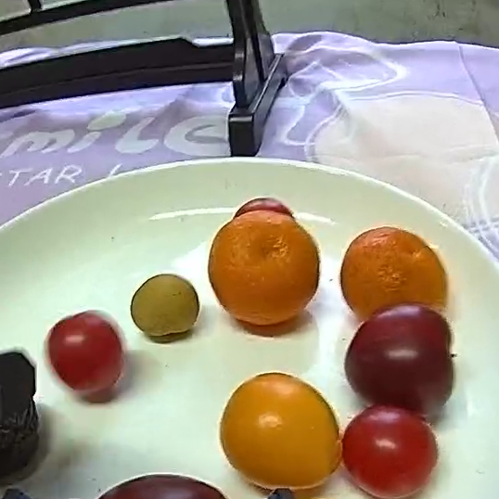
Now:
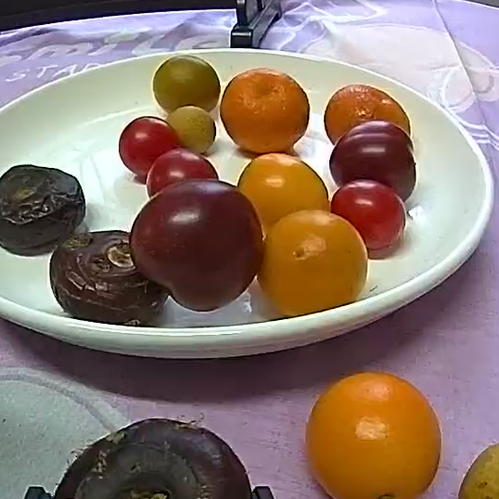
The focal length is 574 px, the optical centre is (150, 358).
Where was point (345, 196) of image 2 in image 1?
[362, 432]
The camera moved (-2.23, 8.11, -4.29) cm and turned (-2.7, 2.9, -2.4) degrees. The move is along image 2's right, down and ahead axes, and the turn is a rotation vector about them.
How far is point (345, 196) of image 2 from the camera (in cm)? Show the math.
Same point in image 1: (362, 432)
Lens distortion: too large to triangulate
Depth: about 20.8 cm
